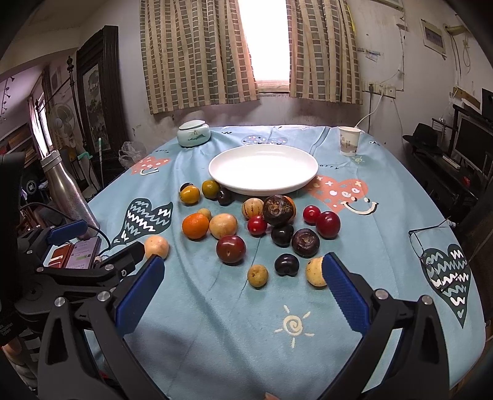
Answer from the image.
Horizontally speaking, is the paper cup between the small yellow fruit at (257, 276) and the right edge of the image?
yes

If the image is cropped to the columns between its right edge and the dark red plum's center, is the pale yellow fruit at (314, 272)'s center inside the crop?
yes

A curtain is raised over the photo from its bottom edge. Which of the paper cup or the dark red plum gets covered first?
the dark red plum

In a right-to-left scan of the image, is the paper cup met before or after the midpoint?
before

If the dark red plum tows the pale yellow fruit at (314, 272) behind it, which way is the pair heading in the image, left or right?
left

Towing the pale yellow fruit at (314, 272) and the paper cup away from the lens together, is the paper cup the trailing one?
no

